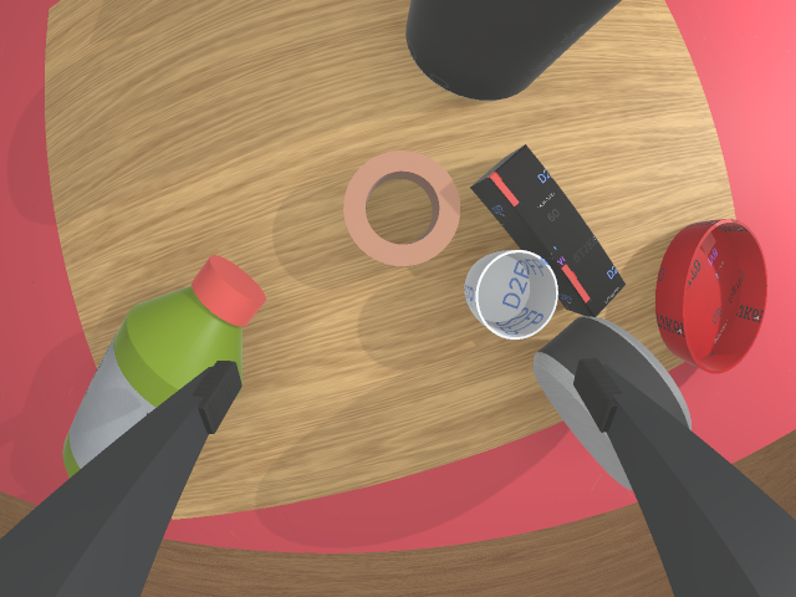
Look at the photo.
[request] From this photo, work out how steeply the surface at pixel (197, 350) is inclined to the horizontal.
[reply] 40°
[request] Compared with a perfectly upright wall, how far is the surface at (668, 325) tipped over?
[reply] 4°
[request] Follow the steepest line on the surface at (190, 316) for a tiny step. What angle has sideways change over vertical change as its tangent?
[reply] 55°
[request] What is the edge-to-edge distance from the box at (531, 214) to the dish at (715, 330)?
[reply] 2 inches
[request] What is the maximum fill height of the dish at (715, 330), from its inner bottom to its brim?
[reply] 1 inch
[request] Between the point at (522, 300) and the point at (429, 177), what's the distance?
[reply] 3 inches
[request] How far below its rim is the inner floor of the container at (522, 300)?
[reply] 1 inch
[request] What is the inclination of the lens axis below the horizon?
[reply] 81°
